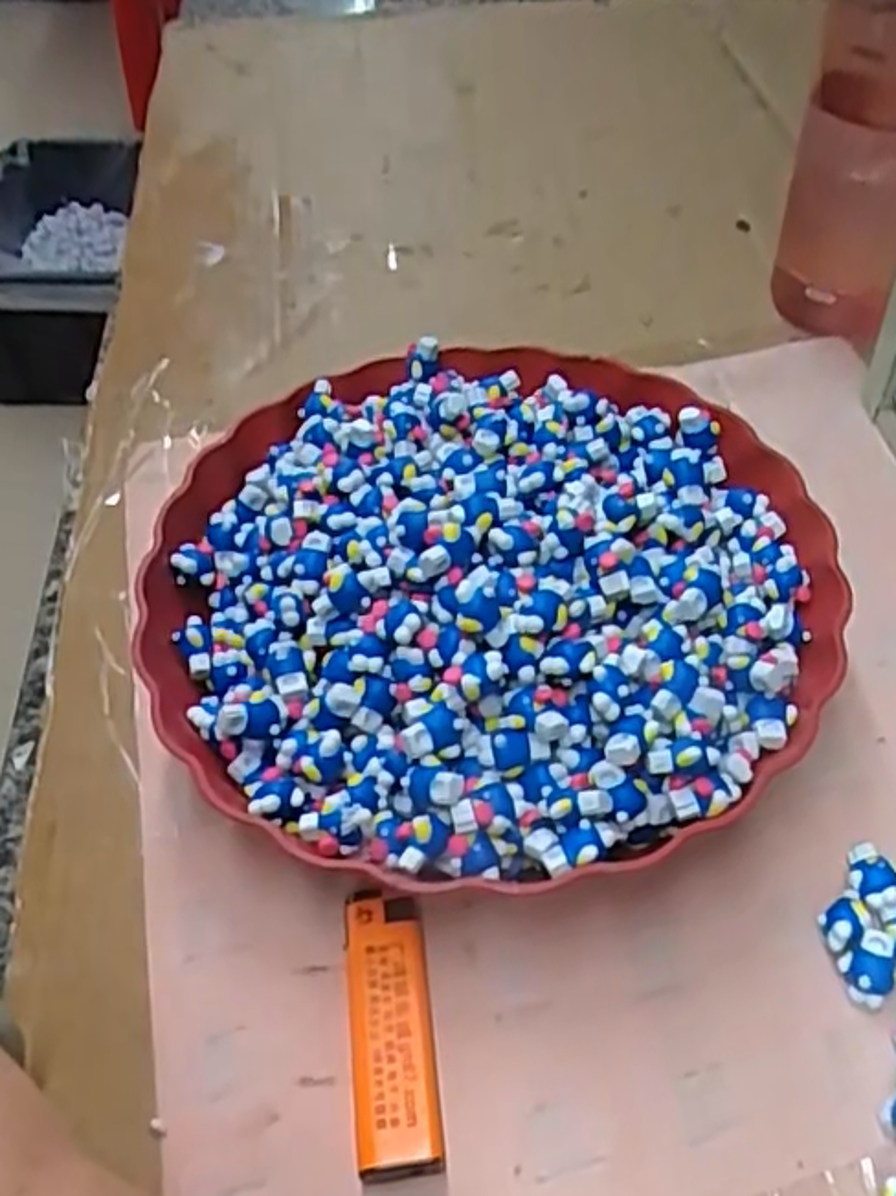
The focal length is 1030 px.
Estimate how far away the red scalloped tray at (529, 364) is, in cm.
37.6
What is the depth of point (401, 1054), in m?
0.296
